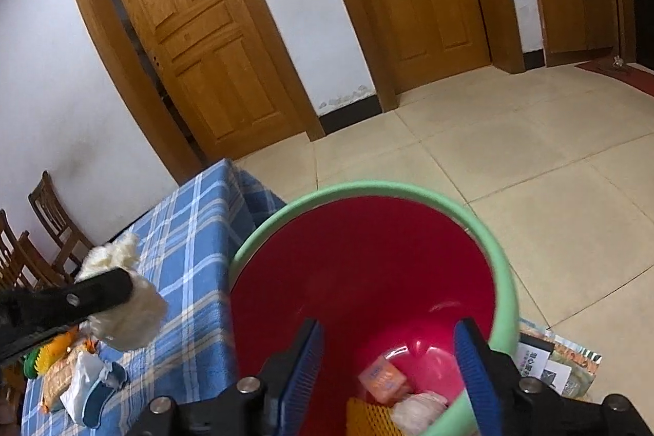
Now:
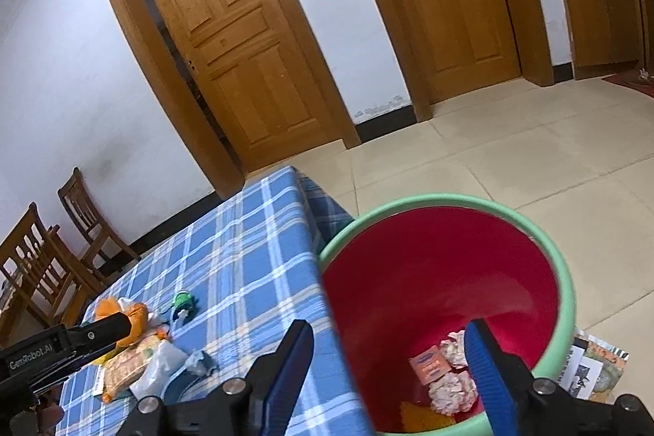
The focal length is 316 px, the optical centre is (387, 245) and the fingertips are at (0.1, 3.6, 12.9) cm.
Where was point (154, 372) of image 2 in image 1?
[77, 383]
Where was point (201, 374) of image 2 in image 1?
[115, 386]
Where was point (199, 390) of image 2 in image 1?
[116, 402]
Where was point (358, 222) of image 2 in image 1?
[275, 217]
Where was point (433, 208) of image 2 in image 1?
[359, 198]
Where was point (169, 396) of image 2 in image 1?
[90, 409]
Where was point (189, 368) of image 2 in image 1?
[102, 381]
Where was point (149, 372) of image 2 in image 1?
[74, 383]
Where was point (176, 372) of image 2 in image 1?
[93, 384]
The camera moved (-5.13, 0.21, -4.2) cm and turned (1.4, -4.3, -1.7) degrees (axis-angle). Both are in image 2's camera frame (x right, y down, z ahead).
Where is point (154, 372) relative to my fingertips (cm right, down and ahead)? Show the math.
Same point in image 1: (77, 383)
Lens distortion: too large to triangulate
Depth ≈ 20.6 cm
Right of the camera ≈ -20.6 cm
Down from the camera ≈ 11.2 cm
Offset = (right, down, depth) - fingertips = (-20.6, 11.2, 20.6) - (0.1, 3.6, 12.9) = (-20.7, 7.6, 7.7) cm
If I closed now, would that point be between the fingertips? no
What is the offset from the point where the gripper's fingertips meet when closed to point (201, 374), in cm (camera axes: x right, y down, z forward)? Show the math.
Same point in image 1: (115, 386)
Lens distortion: too large to triangulate
Depth ≈ 21.5 cm
Right of the camera ≈ -15.5 cm
Down from the camera ≈ 10.8 cm
Offset = (right, down, depth) - fingertips = (-15.5, 10.8, 21.5) - (0.1, 3.6, 12.9) = (-15.6, 7.2, 8.6) cm
If I closed now, would that point be between the fingertips? no
